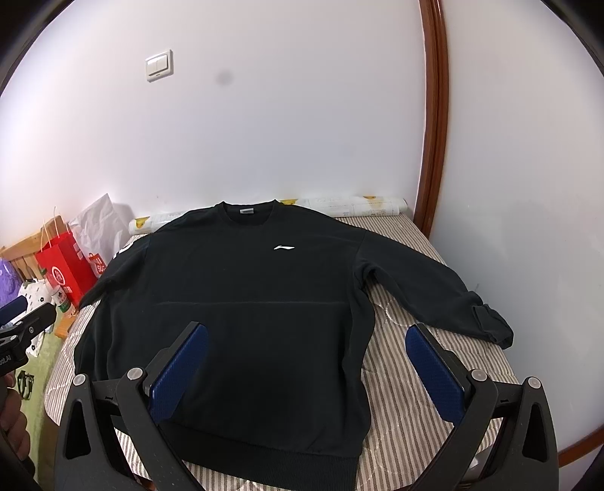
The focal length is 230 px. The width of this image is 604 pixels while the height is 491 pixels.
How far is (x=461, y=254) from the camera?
576 millimetres

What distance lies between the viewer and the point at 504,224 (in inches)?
15.34

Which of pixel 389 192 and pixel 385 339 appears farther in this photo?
pixel 389 192

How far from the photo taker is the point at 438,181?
631mm

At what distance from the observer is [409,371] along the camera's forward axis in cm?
29.4

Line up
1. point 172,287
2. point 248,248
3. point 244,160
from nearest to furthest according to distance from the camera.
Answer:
1. point 172,287
2. point 248,248
3. point 244,160

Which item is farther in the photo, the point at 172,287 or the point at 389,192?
the point at 389,192

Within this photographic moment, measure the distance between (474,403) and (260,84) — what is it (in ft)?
2.29

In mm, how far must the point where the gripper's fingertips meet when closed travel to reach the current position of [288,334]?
224

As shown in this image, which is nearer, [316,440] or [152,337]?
[316,440]

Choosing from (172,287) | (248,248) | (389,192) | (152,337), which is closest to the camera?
(152,337)

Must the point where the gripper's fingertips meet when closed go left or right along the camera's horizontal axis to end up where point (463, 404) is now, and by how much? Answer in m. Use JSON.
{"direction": "right", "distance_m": 0.052}

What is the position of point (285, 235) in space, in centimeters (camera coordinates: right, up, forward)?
(-5.5, 6.0, 58.4)

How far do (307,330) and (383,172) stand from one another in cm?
55.1

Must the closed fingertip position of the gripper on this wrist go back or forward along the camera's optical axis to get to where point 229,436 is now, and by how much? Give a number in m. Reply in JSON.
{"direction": "forward", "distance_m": 0.084}

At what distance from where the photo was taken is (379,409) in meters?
0.25

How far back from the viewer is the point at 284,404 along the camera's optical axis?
0.824ft

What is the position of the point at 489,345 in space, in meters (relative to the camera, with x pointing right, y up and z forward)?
(0.326, -0.153, 0.302)

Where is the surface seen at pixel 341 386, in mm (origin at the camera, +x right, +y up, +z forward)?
(44, -164, 269)

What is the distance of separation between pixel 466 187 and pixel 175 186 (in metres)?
0.86

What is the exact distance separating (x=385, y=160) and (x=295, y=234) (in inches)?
14.46

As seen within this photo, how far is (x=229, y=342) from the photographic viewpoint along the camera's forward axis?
0.33 metres

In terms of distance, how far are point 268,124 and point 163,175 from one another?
366mm

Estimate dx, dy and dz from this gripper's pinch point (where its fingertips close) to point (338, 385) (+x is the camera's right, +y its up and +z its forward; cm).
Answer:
(3.9, -12.7, 14.0)

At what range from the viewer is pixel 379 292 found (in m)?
0.43

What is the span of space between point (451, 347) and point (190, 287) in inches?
19.83

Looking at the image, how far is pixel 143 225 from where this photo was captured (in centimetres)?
61.9
